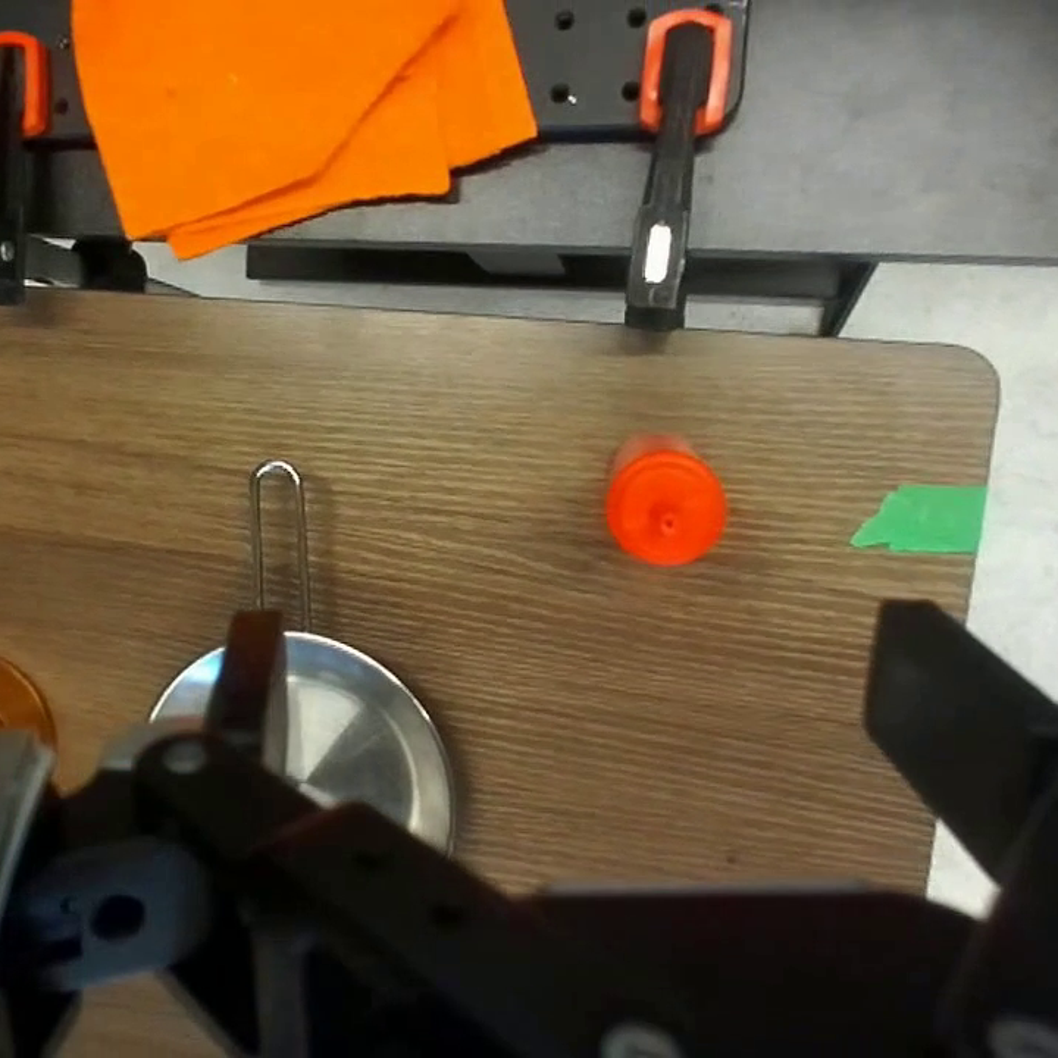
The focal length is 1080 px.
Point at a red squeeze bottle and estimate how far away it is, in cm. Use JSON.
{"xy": [666, 504], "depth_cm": 32.0}
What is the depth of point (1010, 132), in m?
0.365
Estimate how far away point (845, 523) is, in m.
0.394
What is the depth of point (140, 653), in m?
0.470
